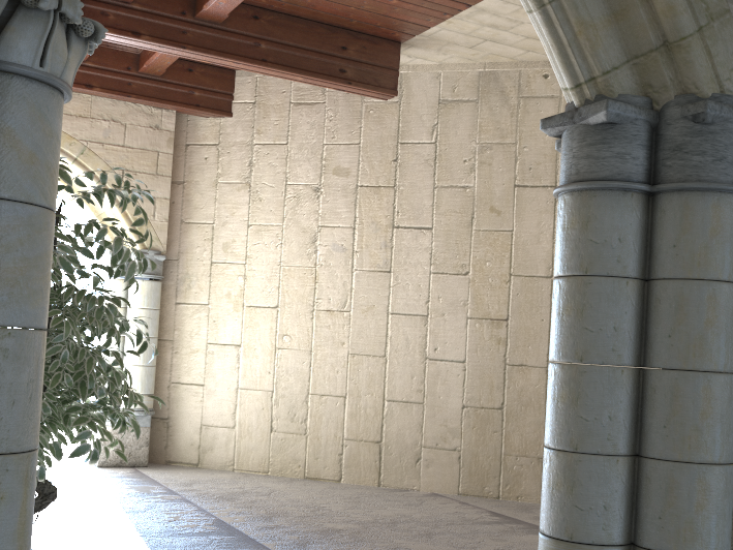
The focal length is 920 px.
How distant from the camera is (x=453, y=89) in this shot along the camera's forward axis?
723 centimetres

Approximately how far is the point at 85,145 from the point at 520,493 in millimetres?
4330

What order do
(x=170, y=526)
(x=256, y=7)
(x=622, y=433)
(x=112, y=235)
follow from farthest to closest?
(x=112, y=235) → (x=256, y=7) → (x=170, y=526) → (x=622, y=433)

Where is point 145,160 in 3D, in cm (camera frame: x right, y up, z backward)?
(-180, 93, -754)

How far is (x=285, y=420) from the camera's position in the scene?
24.2ft

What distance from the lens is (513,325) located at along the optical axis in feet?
22.7

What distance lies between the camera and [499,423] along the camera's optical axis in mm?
6863

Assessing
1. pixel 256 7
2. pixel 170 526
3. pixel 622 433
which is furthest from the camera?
pixel 256 7

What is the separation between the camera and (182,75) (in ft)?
24.9

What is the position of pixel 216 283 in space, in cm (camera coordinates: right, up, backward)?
(-125, -8, -766)

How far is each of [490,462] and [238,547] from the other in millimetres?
2705

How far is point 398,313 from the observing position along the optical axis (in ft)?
23.5

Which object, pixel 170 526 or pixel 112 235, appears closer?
pixel 170 526

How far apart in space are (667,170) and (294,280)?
5265 mm

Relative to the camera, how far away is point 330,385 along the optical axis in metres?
7.28

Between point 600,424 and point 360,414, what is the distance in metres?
4.93

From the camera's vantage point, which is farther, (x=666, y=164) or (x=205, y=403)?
(x=205, y=403)

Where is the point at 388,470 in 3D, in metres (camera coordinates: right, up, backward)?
(0.17, -1.53, -7.08)

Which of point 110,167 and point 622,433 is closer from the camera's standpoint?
point 622,433

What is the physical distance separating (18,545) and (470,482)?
18.0ft

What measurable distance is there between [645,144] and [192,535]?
3.48 metres

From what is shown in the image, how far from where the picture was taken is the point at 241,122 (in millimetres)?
7734

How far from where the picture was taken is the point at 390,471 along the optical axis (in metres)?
7.07
